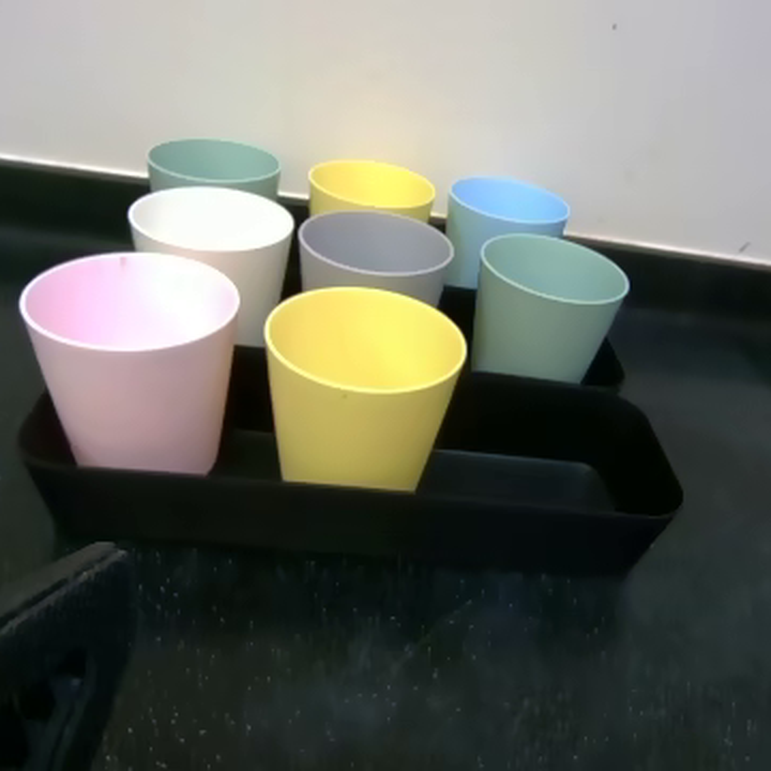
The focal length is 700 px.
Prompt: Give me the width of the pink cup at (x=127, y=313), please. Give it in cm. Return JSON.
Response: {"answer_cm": 6.7}

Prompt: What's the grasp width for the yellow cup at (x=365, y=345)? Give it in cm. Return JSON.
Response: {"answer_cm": 6.5}

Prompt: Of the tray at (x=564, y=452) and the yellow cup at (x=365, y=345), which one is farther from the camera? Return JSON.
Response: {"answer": "tray"}

